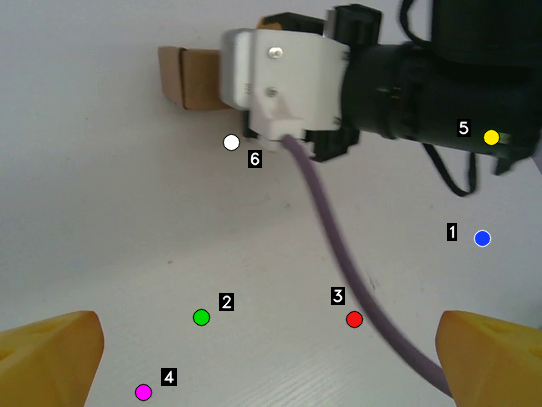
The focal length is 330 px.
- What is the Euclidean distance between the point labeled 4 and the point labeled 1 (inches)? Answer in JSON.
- {"answer_in": 17.6}
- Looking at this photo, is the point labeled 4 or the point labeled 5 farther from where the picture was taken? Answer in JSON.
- {"answer": "point labeled 4"}
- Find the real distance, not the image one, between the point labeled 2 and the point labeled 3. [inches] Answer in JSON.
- {"answer_in": 6.0}
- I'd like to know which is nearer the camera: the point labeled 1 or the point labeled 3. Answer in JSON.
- {"answer": "point labeled 3"}
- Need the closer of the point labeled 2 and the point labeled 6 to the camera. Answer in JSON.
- {"answer": "point labeled 2"}
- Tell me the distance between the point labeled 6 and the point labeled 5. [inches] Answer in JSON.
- {"answer_in": 8.9}
